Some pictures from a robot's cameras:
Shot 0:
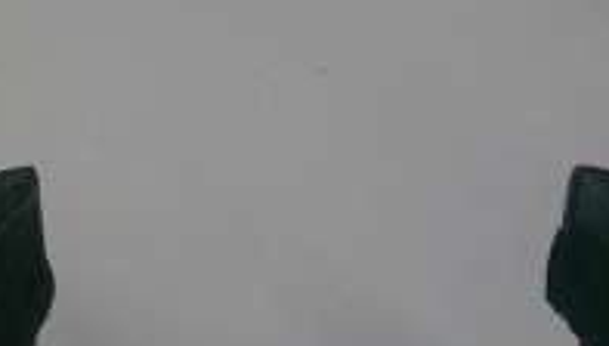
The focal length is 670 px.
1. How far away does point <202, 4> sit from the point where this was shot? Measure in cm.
26.0 cm.
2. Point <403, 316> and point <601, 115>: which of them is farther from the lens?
Point <601, 115>.
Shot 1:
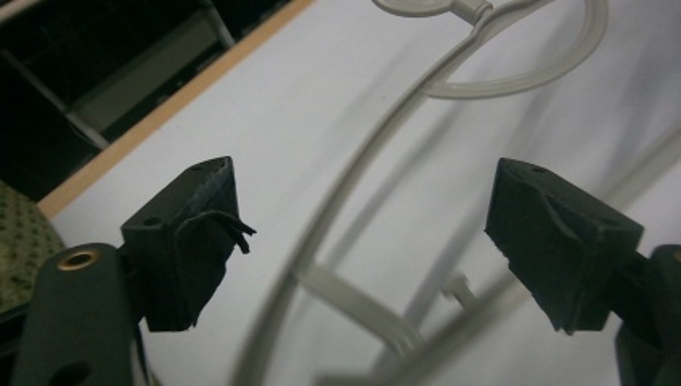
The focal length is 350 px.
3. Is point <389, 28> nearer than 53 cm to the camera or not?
Yes.
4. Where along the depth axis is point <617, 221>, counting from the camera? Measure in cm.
7.0 cm.
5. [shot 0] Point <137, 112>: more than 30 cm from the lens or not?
No.
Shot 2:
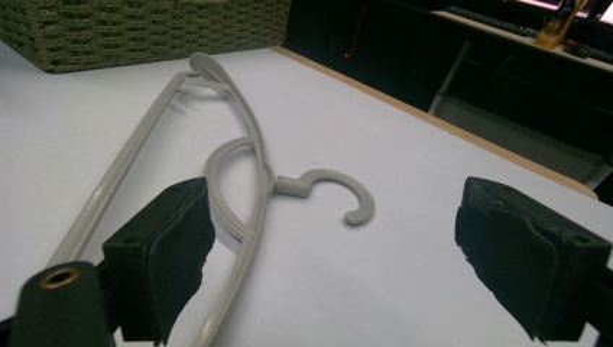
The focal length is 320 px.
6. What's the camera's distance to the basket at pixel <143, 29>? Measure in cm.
35.9 cm.
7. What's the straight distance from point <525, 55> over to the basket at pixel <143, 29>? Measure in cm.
104.9 cm.
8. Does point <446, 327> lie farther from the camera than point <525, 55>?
No.
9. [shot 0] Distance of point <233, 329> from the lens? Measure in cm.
16.1 cm.
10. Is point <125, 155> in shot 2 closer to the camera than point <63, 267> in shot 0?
No.
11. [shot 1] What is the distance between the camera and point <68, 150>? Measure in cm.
135.7 cm.
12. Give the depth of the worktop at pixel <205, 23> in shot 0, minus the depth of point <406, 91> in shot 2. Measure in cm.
-143.2 cm.
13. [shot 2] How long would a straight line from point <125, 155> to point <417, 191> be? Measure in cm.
25.1 cm.
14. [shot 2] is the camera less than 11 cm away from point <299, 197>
No.
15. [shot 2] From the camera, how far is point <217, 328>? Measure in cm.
15.3 cm.
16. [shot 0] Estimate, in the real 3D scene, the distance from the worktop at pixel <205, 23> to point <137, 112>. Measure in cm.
6.1 cm.
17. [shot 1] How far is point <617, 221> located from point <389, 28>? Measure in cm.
36.0 cm.
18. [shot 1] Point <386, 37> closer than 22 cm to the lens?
No.
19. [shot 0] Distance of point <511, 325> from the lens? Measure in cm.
18.7 cm.
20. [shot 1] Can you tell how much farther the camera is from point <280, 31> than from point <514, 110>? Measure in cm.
21.8 cm.
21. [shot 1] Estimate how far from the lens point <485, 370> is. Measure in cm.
15.2 cm.
